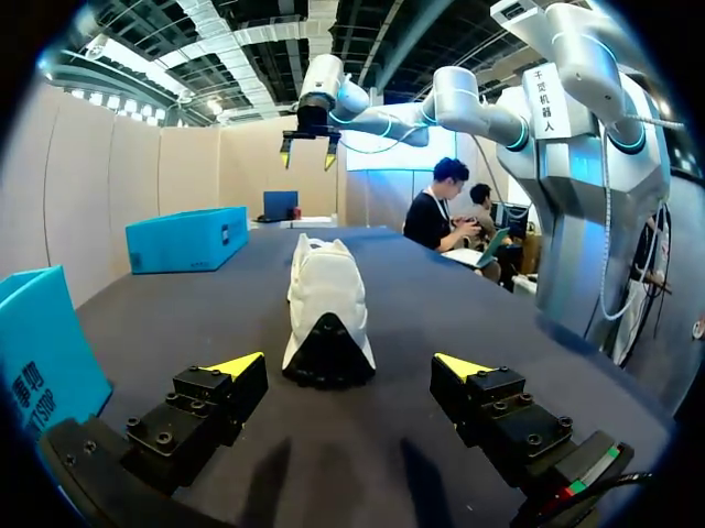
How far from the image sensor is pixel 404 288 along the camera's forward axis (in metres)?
0.436

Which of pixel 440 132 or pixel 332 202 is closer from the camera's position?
pixel 440 132

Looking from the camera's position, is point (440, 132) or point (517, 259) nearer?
point (440, 132)

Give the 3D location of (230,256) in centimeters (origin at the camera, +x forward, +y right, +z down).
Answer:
(62.4, -35.2, -3.7)

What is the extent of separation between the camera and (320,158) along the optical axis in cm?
229.5

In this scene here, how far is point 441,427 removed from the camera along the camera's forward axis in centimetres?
14.8

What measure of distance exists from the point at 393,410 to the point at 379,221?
2222 millimetres

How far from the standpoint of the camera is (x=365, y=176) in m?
2.191

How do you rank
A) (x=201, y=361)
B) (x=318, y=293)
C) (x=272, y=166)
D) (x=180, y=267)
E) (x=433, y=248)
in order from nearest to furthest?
(x=318, y=293), (x=201, y=361), (x=180, y=267), (x=433, y=248), (x=272, y=166)

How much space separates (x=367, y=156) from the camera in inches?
79.11

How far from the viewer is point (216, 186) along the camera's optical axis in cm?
240.3

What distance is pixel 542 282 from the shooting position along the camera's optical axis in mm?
580

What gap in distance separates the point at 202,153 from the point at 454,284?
293.5 cm

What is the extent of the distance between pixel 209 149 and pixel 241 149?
43.2 cm

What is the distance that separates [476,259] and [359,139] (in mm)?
1548

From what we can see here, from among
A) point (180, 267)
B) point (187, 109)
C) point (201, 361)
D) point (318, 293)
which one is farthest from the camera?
point (187, 109)

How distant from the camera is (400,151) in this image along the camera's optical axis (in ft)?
5.985

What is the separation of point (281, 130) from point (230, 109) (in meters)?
4.045

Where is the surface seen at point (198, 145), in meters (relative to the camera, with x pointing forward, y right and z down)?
(2.030, -1.783, -1.461)

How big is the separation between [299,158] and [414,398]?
2577 mm

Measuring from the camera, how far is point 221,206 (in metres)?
2.505

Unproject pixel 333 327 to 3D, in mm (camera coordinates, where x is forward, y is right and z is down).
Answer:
(174, -13, 44)

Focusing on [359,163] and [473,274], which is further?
[359,163]
